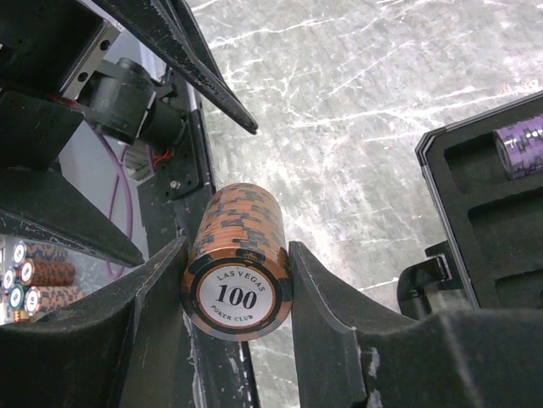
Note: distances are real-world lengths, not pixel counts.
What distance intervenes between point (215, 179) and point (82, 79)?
11.47 inches

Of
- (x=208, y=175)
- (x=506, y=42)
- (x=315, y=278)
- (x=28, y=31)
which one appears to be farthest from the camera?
(x=208, y=175)

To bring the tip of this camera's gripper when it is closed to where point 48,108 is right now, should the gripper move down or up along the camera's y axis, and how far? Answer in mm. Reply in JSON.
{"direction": "up", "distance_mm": 64}

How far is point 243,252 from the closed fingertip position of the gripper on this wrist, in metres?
0.026

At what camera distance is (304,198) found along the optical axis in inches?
16.02

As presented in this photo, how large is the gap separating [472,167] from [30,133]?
0.311 m

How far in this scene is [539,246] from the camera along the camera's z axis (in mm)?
269

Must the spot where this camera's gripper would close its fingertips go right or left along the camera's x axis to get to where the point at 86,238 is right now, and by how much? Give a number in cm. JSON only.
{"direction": "left", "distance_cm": 7.3}

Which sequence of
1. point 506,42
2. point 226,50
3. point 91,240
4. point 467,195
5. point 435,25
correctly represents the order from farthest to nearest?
point 226,50
point 435,25
point 506,42
point 467,195
point 91,240

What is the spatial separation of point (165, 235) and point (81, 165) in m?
0.250

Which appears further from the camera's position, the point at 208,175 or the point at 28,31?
the point at 208,175

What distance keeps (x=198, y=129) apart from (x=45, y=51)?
0.334 m

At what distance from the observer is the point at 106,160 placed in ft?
1.914

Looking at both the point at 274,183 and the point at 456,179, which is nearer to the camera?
the point at 456,179

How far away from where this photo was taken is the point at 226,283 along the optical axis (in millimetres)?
127

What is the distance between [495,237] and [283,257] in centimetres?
22.4

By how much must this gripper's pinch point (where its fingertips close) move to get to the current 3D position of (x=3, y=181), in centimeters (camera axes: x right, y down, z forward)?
(-10.8, -2.8, 1.1)

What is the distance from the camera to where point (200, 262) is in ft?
0.409

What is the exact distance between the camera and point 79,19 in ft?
0.551

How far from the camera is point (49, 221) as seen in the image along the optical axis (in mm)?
159

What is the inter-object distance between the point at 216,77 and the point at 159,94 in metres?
0.413

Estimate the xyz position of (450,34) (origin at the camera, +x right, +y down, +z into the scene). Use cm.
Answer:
(17.6, -16.6, 36.7)

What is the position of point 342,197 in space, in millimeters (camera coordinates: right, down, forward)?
(73, -7, 386)

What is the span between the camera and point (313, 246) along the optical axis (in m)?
0.391

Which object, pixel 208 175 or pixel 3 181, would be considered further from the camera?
pixel 208 175

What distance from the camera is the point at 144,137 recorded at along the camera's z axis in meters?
0.461

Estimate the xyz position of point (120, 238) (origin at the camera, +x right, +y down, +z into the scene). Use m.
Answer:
(-0.079, 0.018, 0.187)
